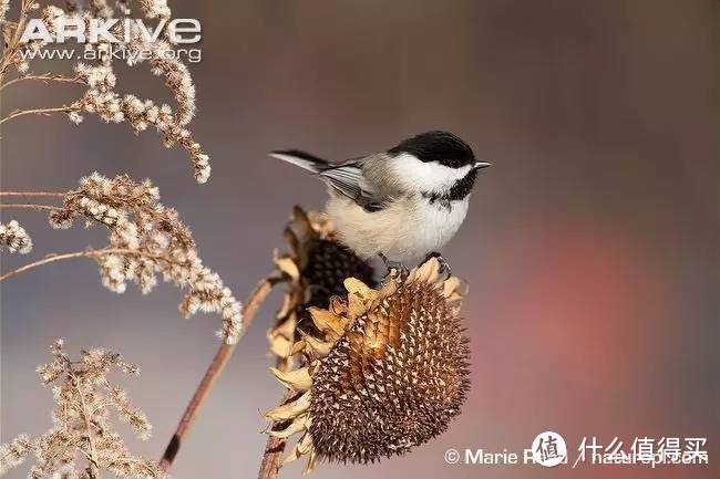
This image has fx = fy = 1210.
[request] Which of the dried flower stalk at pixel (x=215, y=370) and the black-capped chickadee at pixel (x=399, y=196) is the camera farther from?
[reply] the black-capped chickadee
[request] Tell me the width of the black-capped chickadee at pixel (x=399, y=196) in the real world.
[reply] approximately 58 mm
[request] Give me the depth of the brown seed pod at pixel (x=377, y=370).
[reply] approximately 505 mm
